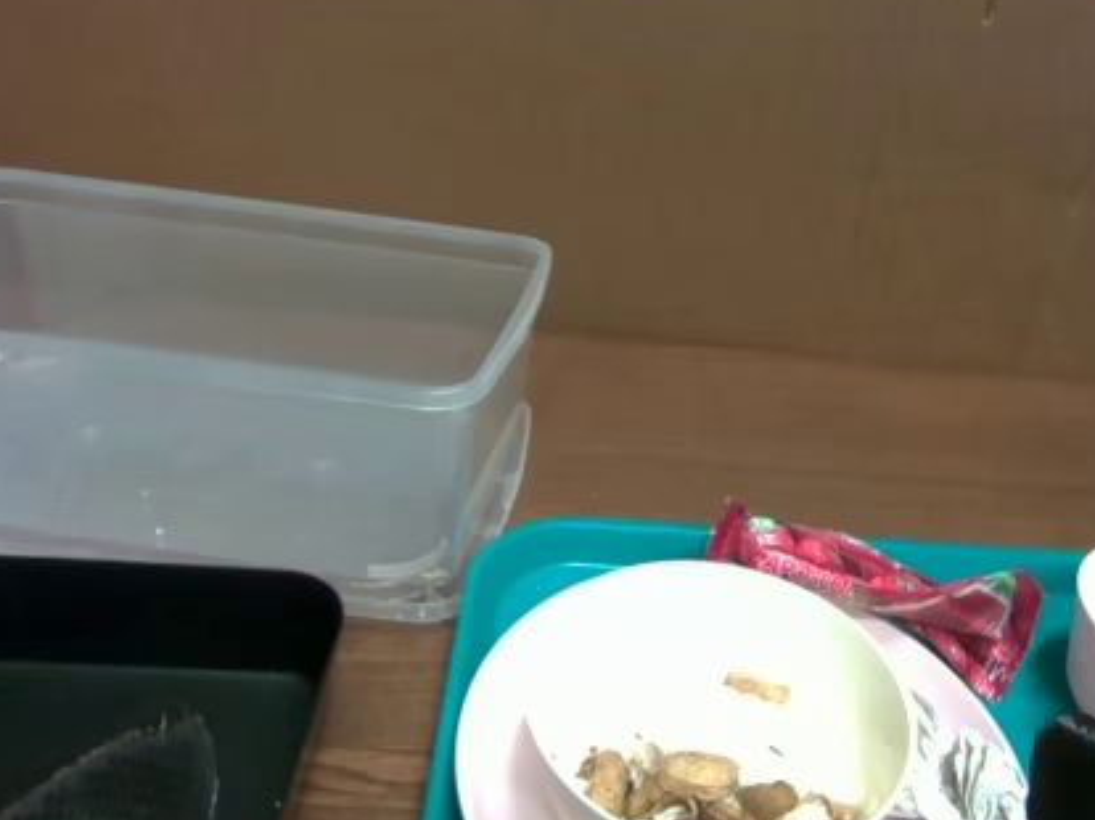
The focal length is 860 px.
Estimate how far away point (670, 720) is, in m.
0.306
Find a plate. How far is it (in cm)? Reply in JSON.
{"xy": [490, 786], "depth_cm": 26.2}
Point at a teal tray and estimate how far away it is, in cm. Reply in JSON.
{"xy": [548, 556], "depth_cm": 37.9}
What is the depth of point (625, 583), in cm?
31.7
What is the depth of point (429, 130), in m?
0.540
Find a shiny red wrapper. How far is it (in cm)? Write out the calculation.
Position in the image: (972, 615)
Endpoints: (786, 524), (1027, 646)
Span in pixels = √((1027 - 786)² + (646 - 524)²) = 270 px
True span ≈ 11.0 cm
Distance = focal length · true span / span in pixels = 860 · 11.0 / 270 = 35.0 cm
